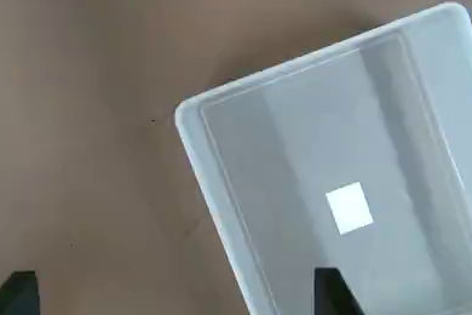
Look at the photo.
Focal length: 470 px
Width of the small white label at column 350, row 208 please.

~3.6 centimetres

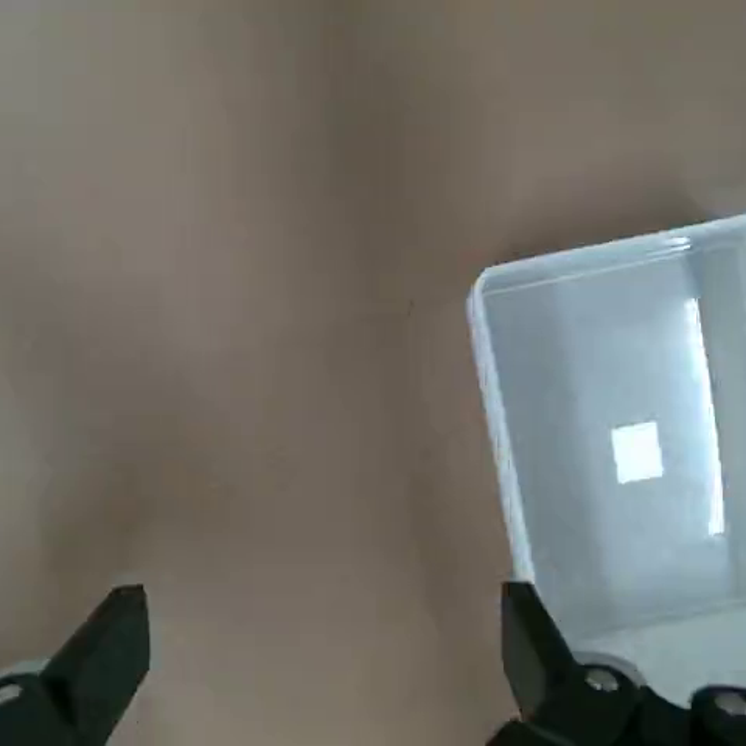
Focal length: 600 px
Width of the white label at column 636, row 451 please.

~3.6 centimetres

